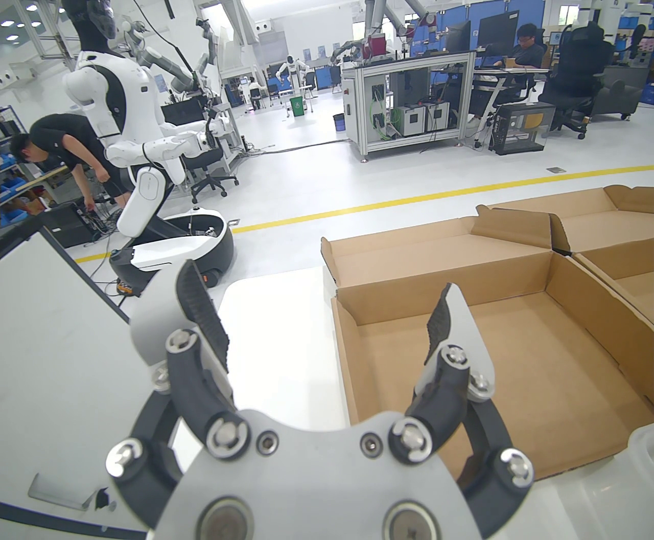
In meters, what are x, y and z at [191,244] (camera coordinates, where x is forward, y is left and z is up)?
(1.441, 0.751, 0.173)

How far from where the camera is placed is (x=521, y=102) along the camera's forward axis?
8.373ft

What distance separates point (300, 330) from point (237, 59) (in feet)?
21.655

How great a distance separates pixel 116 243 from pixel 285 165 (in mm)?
2117

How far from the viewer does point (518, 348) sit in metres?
0.290

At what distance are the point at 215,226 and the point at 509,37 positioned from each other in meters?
3.101

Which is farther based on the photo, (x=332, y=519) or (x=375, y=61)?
(x=375, y=61)

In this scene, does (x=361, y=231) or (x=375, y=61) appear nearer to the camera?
(x=361, y=231)

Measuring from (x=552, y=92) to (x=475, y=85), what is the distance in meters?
1.032

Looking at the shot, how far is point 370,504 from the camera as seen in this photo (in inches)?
1.87

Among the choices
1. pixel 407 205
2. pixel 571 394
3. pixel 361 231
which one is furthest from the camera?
pixel 407 205

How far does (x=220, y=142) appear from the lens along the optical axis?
9.918ft

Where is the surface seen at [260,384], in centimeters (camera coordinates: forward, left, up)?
(32.7, 7.7, -15.0)

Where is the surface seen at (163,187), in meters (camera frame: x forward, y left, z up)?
(1.306, 0.847, 0.466)

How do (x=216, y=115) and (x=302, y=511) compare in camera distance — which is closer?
(x=302, y=511)

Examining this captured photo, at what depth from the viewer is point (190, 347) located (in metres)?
0.080

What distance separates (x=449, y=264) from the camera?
0.347 m

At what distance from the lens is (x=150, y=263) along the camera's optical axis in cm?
137.9

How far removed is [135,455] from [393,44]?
418.3cm

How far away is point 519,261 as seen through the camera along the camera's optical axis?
12.93 inches

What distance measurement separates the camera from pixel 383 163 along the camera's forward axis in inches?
104.45

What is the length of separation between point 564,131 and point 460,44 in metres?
1.654

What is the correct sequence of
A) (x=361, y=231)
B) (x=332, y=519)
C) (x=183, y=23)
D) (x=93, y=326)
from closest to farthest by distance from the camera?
1. (x=332, y=519)
2. (x=93, y=326)
3. (x=361, y=231)
4. (x=183, y=23)
